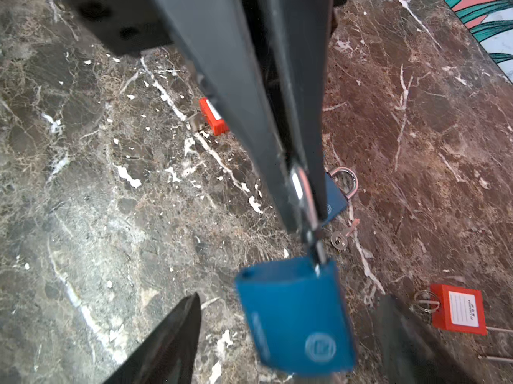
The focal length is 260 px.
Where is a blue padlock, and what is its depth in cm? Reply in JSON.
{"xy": [295, 309], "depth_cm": 8.4}
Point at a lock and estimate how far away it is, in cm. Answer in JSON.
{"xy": [338, 199], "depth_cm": 28.6}
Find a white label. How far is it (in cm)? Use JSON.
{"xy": [464, 312], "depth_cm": 25.9}
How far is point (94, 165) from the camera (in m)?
0.271
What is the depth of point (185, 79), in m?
0.325
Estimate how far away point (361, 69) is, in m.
0.381
